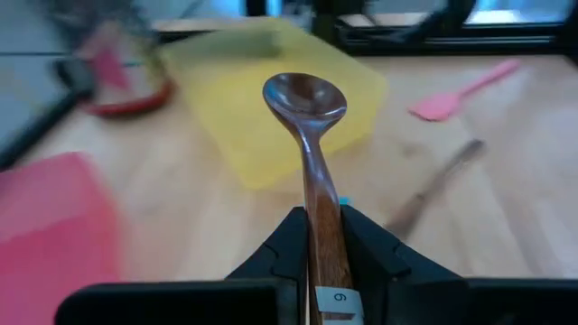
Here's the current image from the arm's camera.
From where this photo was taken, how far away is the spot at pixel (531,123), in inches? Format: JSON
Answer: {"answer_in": 13.3}
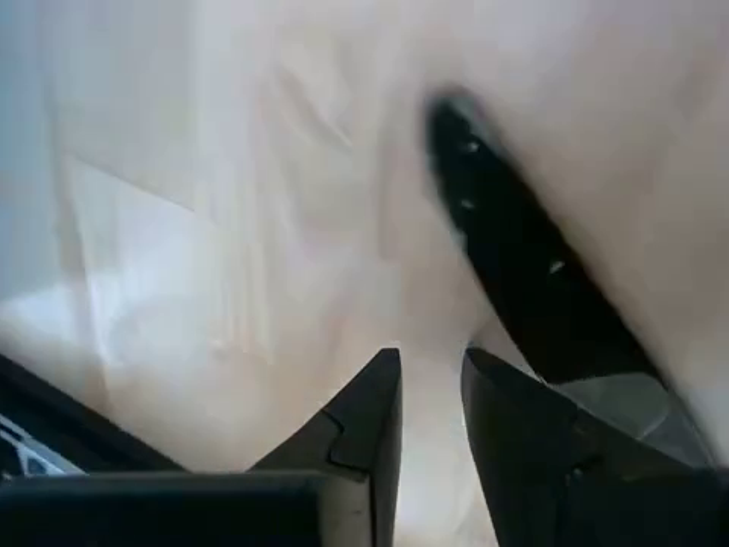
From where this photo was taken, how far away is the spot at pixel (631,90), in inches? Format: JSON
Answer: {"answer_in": 2.8}
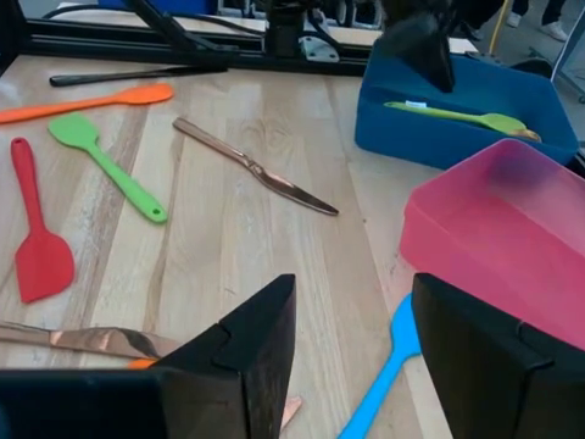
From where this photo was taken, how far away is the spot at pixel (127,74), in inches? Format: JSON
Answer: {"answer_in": 21.0}
